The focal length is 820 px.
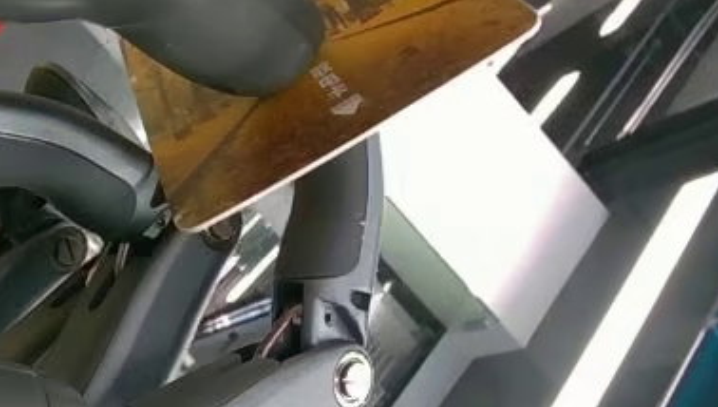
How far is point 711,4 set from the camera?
22.980 ft

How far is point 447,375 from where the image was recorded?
4017mm

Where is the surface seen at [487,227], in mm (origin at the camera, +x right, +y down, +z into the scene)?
(582, 109, 3822)

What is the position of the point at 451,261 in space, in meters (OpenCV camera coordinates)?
(0.399, 0.255, 3.651)

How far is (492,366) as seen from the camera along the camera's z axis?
154.82 inches

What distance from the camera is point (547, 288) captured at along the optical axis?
3.940m

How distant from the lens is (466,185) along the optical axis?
3.824 metres

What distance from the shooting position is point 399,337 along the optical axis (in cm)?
423.3

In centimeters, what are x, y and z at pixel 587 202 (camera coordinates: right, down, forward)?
(115.9, -0.5, 427.2)

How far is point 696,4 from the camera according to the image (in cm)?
724.6

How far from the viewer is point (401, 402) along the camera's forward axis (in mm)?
3857

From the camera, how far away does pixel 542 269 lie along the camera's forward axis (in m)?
3.954
